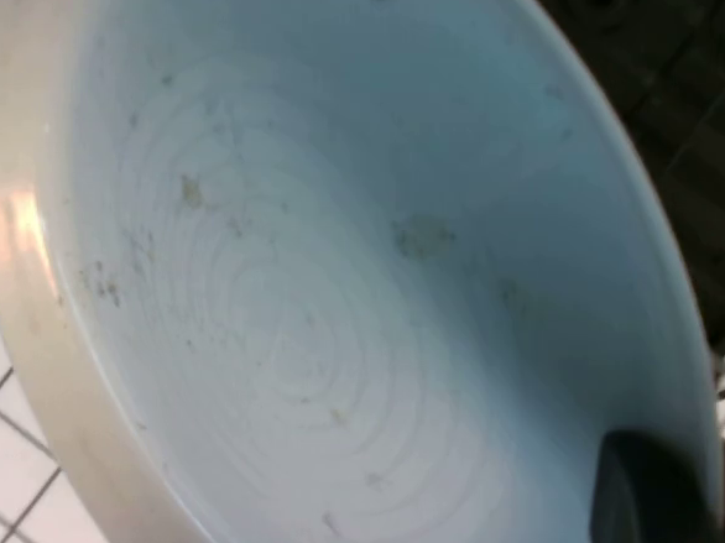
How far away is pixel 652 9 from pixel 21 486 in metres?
0.415

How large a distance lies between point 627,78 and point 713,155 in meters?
0.060

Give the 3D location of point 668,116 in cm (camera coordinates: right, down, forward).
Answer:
(16.0, -8.1, 39.6)

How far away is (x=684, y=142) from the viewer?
395mm

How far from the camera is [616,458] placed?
0.347 feet

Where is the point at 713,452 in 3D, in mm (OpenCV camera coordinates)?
(49, 25, 104)

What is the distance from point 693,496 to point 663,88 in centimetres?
34.9

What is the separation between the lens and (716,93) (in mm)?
396

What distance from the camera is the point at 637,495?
0.093m

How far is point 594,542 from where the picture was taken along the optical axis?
11.7 cm

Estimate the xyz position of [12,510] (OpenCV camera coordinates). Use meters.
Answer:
(-0.183, 0.126, 0.393)

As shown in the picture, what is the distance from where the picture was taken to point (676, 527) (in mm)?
85

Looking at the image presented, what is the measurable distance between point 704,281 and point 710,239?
2.3cm

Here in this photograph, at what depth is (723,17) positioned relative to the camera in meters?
0.398

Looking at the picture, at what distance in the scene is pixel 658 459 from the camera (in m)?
0.102

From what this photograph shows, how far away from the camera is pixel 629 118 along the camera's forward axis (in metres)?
0.396
